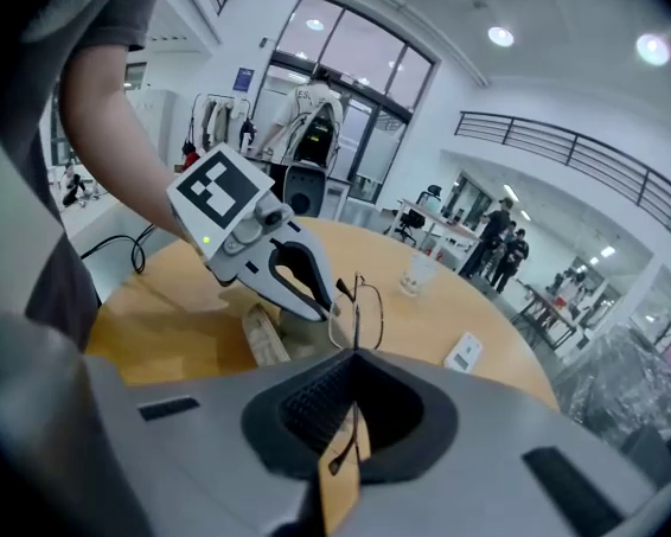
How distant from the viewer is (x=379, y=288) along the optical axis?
398 mm

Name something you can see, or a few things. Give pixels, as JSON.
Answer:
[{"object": "glasses", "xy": [360, 312]}]

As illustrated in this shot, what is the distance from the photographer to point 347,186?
1.728 metres

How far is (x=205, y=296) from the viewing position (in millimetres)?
244

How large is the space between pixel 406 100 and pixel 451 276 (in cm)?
495.4

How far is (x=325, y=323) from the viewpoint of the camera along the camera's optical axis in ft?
0.655

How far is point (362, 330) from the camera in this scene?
0.945 ft

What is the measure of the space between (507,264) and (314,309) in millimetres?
4361

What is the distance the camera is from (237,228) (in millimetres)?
153

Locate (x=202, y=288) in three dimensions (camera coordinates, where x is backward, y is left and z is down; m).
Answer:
(-0.252, 0.212, 0.033)

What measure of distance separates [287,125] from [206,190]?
52.23 inches

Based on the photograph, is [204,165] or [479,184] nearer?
[204,165]

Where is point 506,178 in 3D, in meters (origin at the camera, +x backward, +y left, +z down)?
(-2.733, -3.919, -2.084)

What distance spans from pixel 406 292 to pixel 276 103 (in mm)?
4428

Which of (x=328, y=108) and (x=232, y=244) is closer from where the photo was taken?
(x=232, y=244)

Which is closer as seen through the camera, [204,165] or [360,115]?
[204,165]

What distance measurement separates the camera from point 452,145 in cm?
350.9

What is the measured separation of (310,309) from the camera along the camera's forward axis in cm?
18.6
